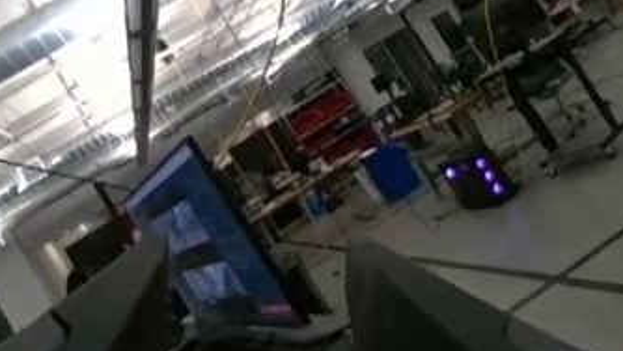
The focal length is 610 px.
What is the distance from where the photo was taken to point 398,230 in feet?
18.284

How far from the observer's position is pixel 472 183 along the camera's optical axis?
5004 millimetres

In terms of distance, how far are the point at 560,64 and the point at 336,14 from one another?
1.845 metres

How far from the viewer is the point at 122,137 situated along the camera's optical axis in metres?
5.101

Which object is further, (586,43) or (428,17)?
(586,43)

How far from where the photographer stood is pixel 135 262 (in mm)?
90

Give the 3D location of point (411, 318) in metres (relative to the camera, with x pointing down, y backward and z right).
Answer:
(0.019, -0.084, 0.013)

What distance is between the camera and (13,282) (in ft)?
15.368

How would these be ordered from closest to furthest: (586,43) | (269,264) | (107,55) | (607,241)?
(269,264)
(607,241)
(107,55)
(586,43)

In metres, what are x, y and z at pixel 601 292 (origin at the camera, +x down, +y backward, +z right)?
(0.546, -3.137, 1.336)

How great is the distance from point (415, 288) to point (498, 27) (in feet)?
16.416

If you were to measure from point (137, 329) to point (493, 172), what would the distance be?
5023 millimetres

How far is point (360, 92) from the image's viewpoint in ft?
18.502

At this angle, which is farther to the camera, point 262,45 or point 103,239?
point 262,45

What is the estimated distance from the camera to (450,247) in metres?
4.611

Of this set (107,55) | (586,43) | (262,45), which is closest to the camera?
(107,55)

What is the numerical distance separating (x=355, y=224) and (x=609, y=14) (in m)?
2.841

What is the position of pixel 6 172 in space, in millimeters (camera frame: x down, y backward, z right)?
(-18, -4748, -2563)

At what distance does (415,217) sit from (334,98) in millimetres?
1289

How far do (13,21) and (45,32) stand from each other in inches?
18.93

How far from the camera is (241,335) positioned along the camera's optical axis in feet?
2.576

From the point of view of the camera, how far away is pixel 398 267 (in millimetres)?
95
